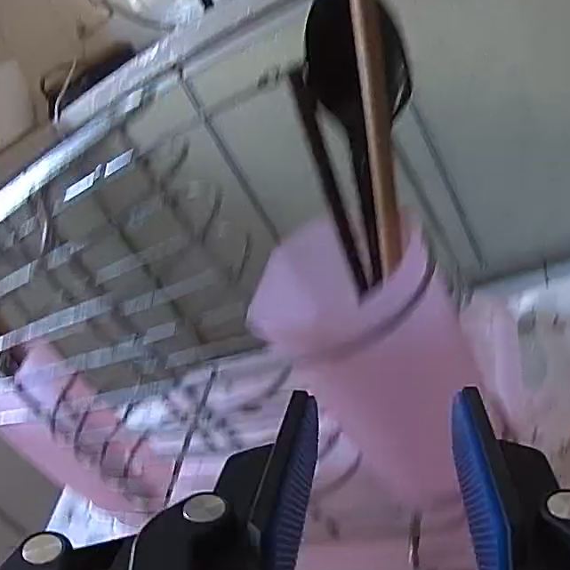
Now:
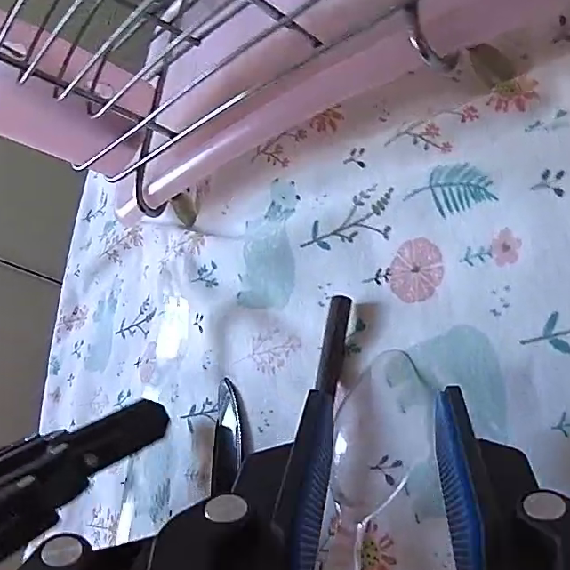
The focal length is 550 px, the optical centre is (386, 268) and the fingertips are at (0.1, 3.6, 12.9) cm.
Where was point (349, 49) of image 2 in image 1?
[361, 546]
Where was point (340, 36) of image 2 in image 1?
[356, 537]
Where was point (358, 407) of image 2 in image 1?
out of view
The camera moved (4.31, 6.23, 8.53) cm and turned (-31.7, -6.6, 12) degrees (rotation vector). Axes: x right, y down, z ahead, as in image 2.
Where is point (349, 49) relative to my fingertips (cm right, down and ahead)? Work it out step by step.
In image 1: (361, 546)
Lens distortion: too large to triangulate
Depth ≈ 18.1 cm
Right of the camera ≈ -1.3 cm
Down from the camera ≈ -7.7 cm
From the fingertips = (right, down, depth) - fingertips = (-1.3, -7.7, 18.1) - (0.1, 3.6, 12.9) = (-1.4, -11.3, 5.2) cm
Between the fingers? no
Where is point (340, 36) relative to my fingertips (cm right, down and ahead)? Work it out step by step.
In image 1: (356, 537)
Lens distortion: too large to triangulate
Depth ≈ 18.2 cm
Right of the camera ≈ -1.7 cm
Down from the camera ≈ -8.3 cm
From the fingertips = (right, down, depth) - fingertips = (-1.7, -8.3, 18.2) - (0.1, 3.6, 12.9) = (-1.8, -11.9, 5.3) cm
Between the fingers? no
